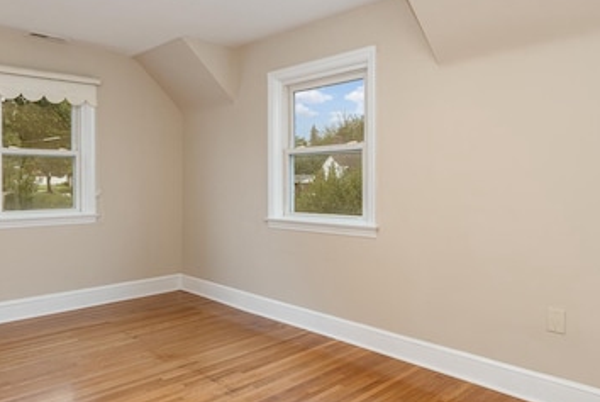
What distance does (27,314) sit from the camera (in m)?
3.82

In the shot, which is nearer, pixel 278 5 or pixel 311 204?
pixel 278 5

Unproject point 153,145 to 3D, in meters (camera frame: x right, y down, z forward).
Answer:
(-1.56, -0.59, 4.76)

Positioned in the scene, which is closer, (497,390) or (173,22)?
(497,390)

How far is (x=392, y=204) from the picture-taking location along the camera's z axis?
3.43m

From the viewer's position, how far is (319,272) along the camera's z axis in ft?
12.6

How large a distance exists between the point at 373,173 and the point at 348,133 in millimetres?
462

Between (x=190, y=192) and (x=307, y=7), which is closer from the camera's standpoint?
(x=307, y=7)

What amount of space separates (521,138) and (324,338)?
6.42 ft

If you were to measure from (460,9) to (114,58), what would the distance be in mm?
3134

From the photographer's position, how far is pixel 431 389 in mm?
2952

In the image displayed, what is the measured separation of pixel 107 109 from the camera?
14.3 feet

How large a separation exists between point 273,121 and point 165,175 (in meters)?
1.49

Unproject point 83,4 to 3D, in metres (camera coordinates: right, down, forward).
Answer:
(-1.55, -1.41, 3.14)

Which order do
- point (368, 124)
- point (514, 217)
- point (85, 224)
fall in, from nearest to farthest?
point (514, 217) → point (368, 124) → point (85, 224)

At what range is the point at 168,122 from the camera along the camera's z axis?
4.89 m

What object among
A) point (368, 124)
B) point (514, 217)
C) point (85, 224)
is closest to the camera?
point (514, 217)

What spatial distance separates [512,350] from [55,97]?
395cm

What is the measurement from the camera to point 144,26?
3666 mm

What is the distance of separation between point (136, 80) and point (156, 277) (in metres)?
2.06

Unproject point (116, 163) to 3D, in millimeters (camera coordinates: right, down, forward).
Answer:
(-1840, -370, 4452)

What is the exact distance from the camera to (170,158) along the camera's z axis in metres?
4.93

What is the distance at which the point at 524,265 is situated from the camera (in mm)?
2914
